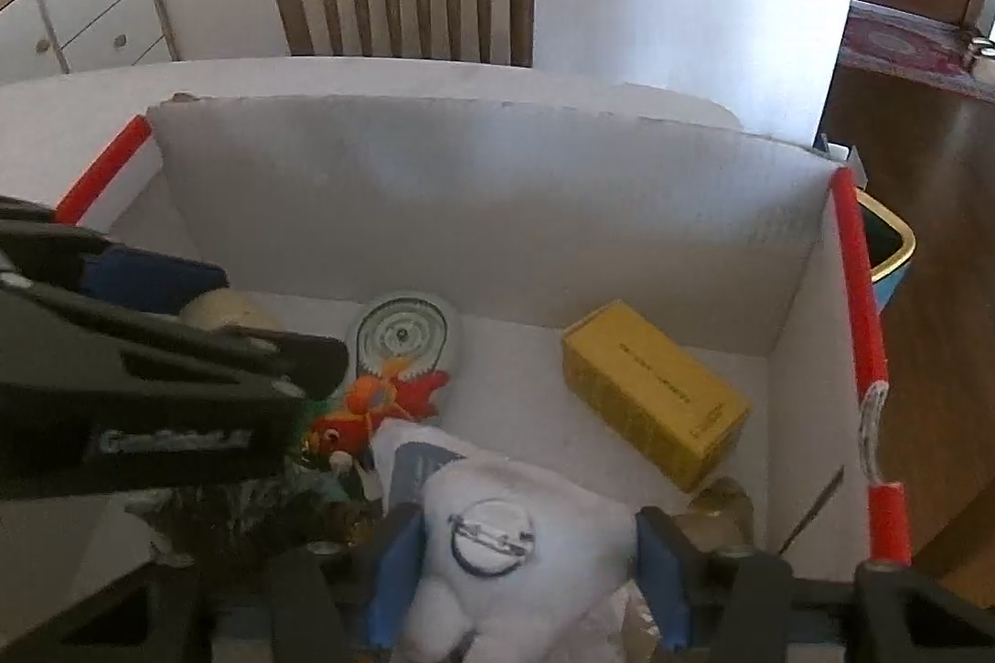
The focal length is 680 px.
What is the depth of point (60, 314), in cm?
10.6
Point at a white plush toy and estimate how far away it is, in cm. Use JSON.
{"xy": [525, 549], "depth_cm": 12.7}
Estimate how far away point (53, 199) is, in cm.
38.1
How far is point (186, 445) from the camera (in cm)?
10.8
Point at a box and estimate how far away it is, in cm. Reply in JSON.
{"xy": [651, 392], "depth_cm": 24.1}
